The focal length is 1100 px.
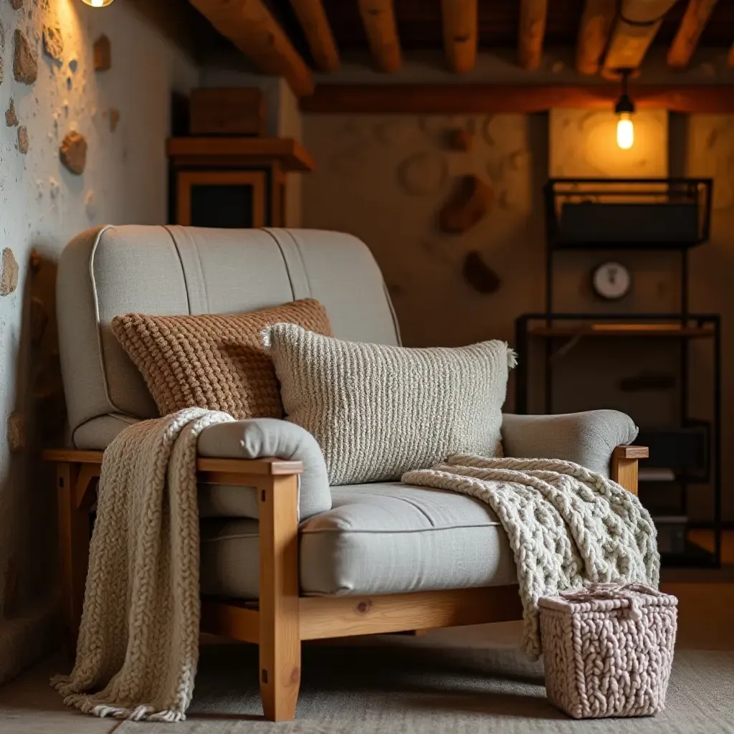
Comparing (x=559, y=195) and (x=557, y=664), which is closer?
(x=557, y=664)

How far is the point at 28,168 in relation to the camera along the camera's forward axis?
100 inches

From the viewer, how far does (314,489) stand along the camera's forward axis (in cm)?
200

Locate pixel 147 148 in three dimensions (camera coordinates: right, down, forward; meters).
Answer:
(-0.72, -0.72, 3.61)

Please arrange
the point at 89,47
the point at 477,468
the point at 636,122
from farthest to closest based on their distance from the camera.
the point at 636,122 > the point at 89,47 > the point at 477,468

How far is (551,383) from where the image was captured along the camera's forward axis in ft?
15.3

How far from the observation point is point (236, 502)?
2053 mm

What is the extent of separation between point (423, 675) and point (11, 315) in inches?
47.7

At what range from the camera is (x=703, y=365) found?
186 inches

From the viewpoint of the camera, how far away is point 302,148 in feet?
13.2

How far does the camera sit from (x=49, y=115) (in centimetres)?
267

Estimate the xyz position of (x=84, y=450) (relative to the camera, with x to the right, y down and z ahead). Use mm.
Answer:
(-628, 185, 2449)

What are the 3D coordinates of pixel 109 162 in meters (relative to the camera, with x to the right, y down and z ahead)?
(-0.74, -0.59, 3.17)

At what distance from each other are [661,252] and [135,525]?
3137 mm

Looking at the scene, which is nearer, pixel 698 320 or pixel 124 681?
pixel 124 681

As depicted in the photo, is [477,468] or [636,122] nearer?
[477,468]

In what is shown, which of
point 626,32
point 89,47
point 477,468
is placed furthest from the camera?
point 626,32

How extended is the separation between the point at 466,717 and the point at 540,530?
371 mm

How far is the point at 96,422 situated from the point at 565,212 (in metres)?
2.29

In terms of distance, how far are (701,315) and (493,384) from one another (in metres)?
1.84

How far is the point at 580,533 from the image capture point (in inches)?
83.6

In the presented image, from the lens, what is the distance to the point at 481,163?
15.5 ft

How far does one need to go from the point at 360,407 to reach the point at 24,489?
2.75 ft
